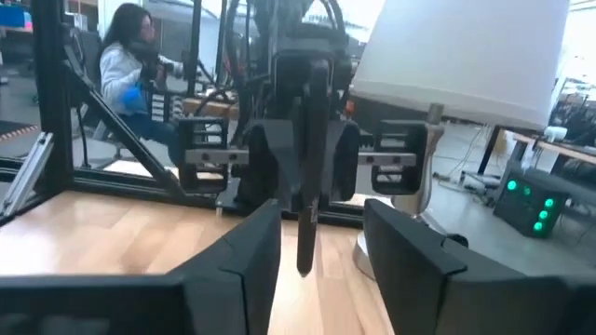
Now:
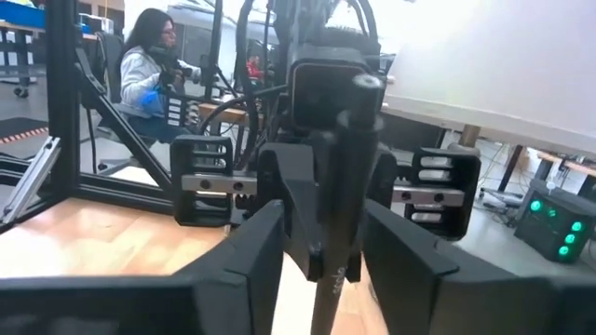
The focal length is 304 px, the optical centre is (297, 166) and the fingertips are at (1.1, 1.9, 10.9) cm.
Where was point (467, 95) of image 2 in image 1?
[428, 78]
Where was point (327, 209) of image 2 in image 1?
[301, 156]
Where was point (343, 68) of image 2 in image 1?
[313, 56]
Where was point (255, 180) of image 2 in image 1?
[247, 152]
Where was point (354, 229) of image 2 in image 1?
[322, 171]
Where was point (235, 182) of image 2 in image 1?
[230, 154]
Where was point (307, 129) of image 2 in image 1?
[287, 109]
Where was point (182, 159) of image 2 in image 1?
[184, 137]
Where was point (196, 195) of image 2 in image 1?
[197, 168]
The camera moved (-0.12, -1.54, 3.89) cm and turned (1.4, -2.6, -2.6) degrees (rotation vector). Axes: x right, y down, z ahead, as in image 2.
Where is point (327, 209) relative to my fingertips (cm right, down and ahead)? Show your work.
Same point in image 1: (301, 156)
Lens distortion: small
Corrected for the turn = (301, 156) rotated by (-1.4, 2.6, 2.6) degrees = (315, 164)
Parallax in y = 164 - 209 = -45 px
Pixels from centre = 164 - 166 = -2 px
Depth = (focal length * move down - pixels from centre * move ahead) / parallax = (304 * (-1.54) - (-2) * 3.89) / (-45) = (-468.16 - (-7.78)) / (-45) = -460.38 / (-45) = 10.2 cm
Right of the camera = (x - centre x) * depth / focal length = (327 - 297) * 10.2 / 304 = 1.0 cm
Down from the camera = (y - centre y) * depth / focal length = (209 - 166) * 10.2 / 304 = 1.4 cm
From the fingertips = (right, down, depth) - fingertips = (1.0, 1.4, 10.2) - (1.1, 1.9, 10.9) = (-0.1, -0.5, -0.7) cm
Is that point where the fingertips would close? yes
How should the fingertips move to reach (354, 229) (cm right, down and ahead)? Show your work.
Same point in image 1: (322, 171)
Lens distortion: small
Corrected for the turn = (322, 171) rotated by (-1.4, 2.6, 2.6) degrees = (336, 180)
Parallax in y = 180 - 229 = -49 px
Pixels from centre = 180 - 166 = 14 px
Depth = (focal length * move down - pixels from centre * move ahead) / parallax = (304 * (-1.54) - 14 * 3.89) / (-49) = (-468.16 - 54.46) / (-49) = -522.62 / (-49) = 10.7 cm
Right of the camera = (x - centre x) * depth / focal length = (354 - 297) * 10.7 / 304 = 2.0 cm
Down from the camera = (y - centre y) * depth / focal length = (229 - 166) * 10.7 / 304 = 2.2 cm
From the fingertips = (right, down, depth) - fingertips = (2.0, 2.2, 10.7) - (1.1, 1.9, 10.9) = (0.9, 0.3, -0.2) cm
Is that point where the fingertips would close? yes
